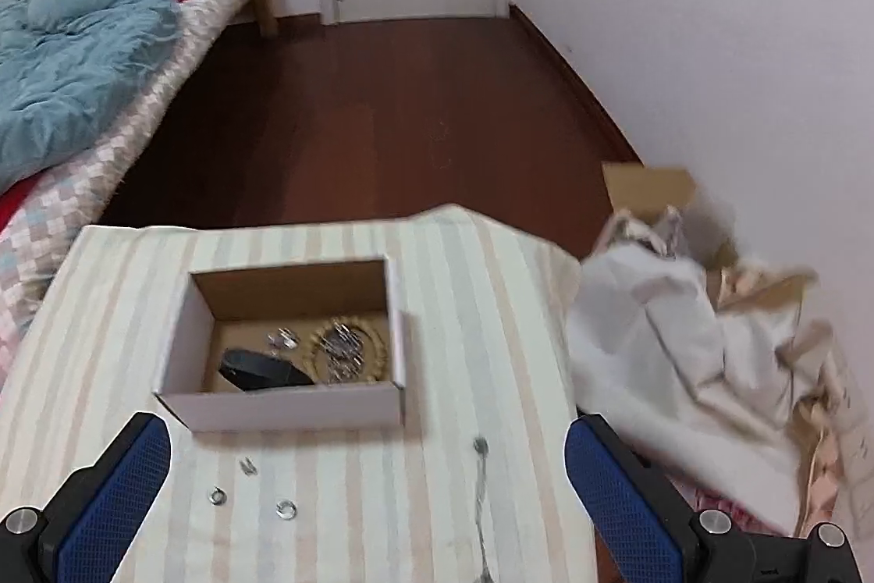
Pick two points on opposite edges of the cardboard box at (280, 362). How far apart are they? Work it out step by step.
Actual size: about 13.5 cm
Edges: (278, 266), (282, 429)
Size in the image = sqrt((282 - 278)^2 + (429 - 266)^2) = 163 px
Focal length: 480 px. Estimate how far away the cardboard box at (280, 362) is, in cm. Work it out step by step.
Distance = focal length * actual size / size in the image = 480 * 13.5 / 163 = 39.8 cm
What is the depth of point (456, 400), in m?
0.378
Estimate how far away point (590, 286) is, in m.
0.786
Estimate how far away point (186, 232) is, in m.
0.545
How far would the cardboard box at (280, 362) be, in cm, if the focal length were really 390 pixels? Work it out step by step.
Distance = focal length * actual size / size in the image = 390 * 13.5 / 163 = 32.3 cm
